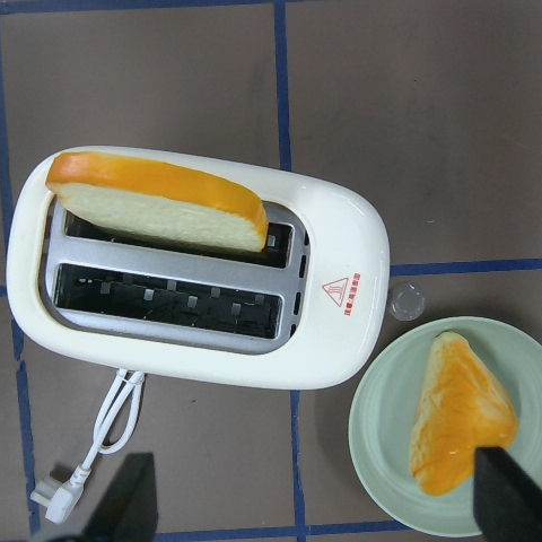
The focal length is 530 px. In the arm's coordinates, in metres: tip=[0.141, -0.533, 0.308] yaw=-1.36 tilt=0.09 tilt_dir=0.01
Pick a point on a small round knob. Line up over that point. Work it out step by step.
Small round knob: at (407, 302)
Going straight down, the gripper lands at: (289, 364)
Offset right in the picture: about 0.074 m
Offset up in the picture: about 0.032 m
Picture right, in the arm's axes = (cos(yaw), sin(yaw)) = (cos(-1.36), sin(-1.36)) = (0.209, -0.978)
Picture up, in the arm's axes = (-sin(yaw), cos(yaw)) = (0.978, 0.209)
Move = offset right * picture right + offset up * picture up = 0.074 * (0.209, -0.978) + 0.032 * (0.978, 0.209) = (0.047, -0.066) m
New position = tip + move = (0.141, -0.533) + (0.047, -0.066) = (0.188, -0.599) m
Length of the move = sqrt(0.047^2 + (-0.066)^2) = 0.081 m
Lined up before the move (within 0.02 m)? 0.081 >= 0.02, so no
